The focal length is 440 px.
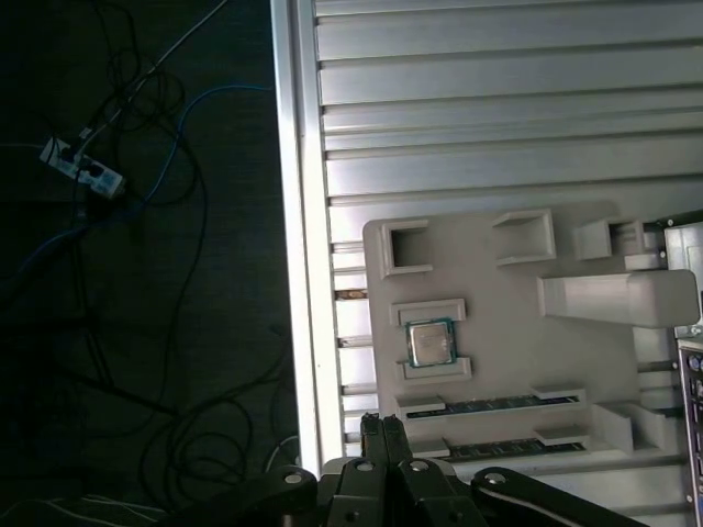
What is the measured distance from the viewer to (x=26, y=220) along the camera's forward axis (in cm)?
119.4

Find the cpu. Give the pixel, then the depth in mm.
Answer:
[431,344], 346 mm

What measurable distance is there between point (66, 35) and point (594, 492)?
1.579m

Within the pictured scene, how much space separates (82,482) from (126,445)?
0.533ft

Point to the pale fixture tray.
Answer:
(516,309)

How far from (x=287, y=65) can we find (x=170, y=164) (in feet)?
3.155

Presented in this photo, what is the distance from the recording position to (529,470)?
366 millimetres

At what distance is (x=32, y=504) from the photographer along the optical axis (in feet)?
3.920

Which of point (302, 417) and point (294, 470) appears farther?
point (302, 417)

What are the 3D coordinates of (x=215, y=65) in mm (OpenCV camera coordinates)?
(-378, -586, 1225)

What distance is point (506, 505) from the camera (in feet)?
0.322

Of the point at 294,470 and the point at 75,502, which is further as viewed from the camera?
the point at 75,502

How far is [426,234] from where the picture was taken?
1.190 feet

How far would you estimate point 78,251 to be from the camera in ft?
3.956

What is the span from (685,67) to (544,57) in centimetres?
12.3

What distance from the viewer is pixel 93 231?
3.956 ft

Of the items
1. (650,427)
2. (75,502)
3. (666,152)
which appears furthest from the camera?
(75,502)

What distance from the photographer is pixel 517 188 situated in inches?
14.64

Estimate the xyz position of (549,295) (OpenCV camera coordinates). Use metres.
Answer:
(0.162, 0.020, 0.349)
